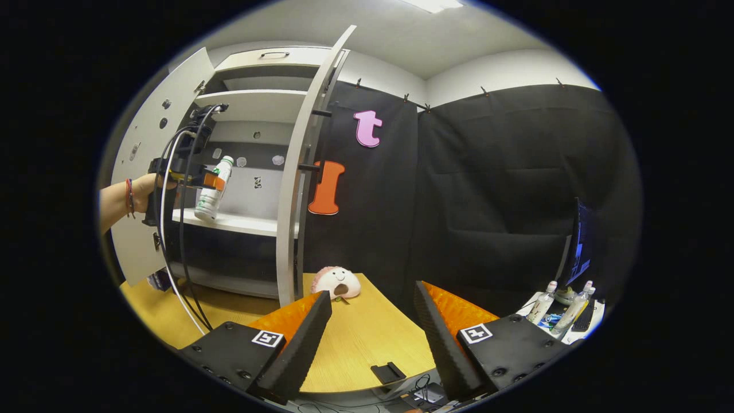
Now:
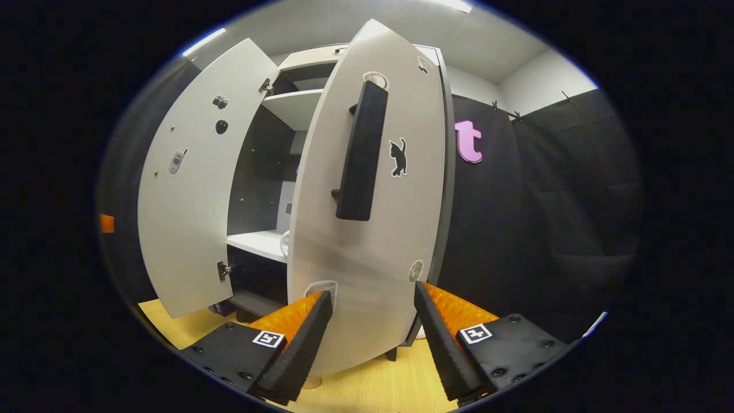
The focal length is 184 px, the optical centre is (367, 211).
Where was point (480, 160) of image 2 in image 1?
[377, 145]
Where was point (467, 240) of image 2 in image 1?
[360, 214]
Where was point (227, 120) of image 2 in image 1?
[168, 118]
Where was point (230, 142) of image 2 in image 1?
[167, 135]
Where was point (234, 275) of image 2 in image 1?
[165, 245]
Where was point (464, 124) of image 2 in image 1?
[367, 114]
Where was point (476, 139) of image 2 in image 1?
[376, 126]
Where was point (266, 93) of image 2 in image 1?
[199, 92]
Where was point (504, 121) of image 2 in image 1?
[410, 112]
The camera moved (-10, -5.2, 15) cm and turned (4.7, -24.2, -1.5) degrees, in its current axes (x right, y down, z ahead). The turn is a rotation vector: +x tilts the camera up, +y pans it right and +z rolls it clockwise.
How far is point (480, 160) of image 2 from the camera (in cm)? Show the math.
Match in image 1: (377, 145)
Lens distortion: too large to triangulate
Depth ≈ 80.2 cm
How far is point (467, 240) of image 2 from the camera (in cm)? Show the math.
Match in image 1: (360, 214)
Lens distortion: too large to triangulate
Depth ≈ 78.2 cm
